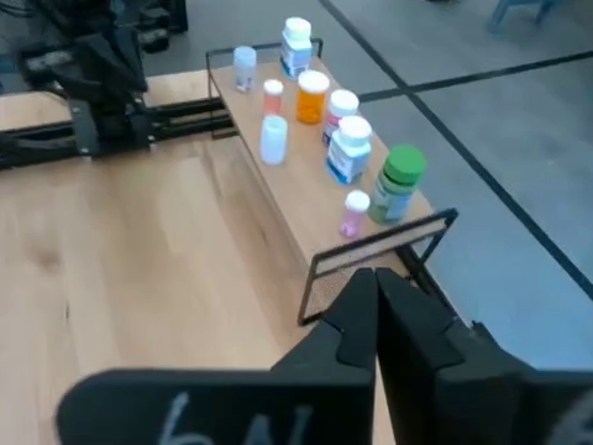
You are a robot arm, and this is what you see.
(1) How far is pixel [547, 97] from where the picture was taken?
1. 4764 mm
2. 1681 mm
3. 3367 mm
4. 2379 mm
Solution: 4
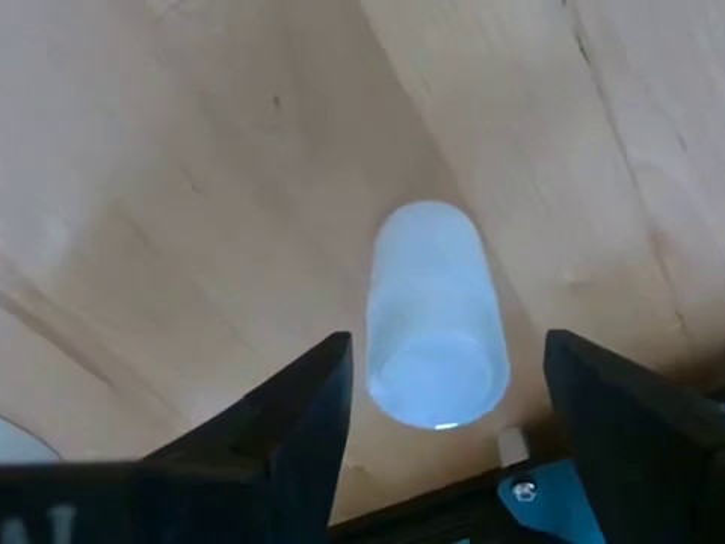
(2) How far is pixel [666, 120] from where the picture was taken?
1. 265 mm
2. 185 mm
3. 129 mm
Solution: 3
